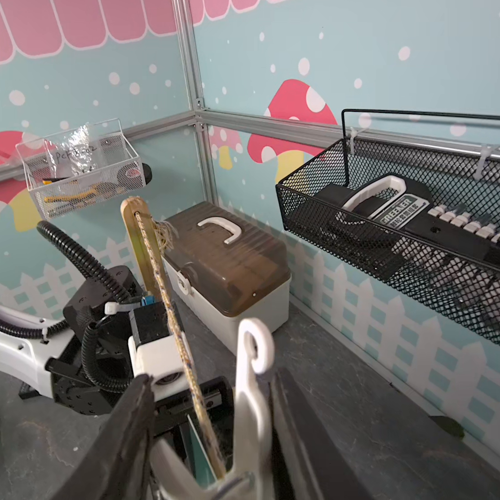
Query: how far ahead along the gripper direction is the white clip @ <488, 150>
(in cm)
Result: 27.6 centimetres in the pointing direction.
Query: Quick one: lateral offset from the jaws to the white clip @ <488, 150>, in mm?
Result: My estimate is 306 millimetres to the right.
